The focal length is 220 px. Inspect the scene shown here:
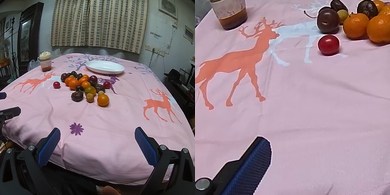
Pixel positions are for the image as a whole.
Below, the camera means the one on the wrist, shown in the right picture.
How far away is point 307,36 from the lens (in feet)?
1.17

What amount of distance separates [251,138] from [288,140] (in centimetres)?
4.8

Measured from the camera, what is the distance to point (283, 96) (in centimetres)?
27.2

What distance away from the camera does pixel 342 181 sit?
0.548 ft

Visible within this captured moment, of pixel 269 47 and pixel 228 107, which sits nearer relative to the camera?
pixel 228 107

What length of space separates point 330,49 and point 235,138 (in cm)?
17.7

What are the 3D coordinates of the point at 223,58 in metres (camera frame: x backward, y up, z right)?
(-0.377, 0.066, -0.130)

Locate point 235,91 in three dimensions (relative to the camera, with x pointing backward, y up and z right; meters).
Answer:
(-0.307, 0.008, -0.085)

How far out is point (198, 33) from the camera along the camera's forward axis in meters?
0.48

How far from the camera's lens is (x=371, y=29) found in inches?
11.16

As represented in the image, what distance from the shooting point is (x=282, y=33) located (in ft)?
1.26

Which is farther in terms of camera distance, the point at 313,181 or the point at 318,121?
the point at 318,121

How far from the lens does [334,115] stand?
0.734ft

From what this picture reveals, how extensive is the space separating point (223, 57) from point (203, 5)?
1.06 m

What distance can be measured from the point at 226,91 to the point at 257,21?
0.21m

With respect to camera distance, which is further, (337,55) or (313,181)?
(337,55)

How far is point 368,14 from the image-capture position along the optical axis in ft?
1.08
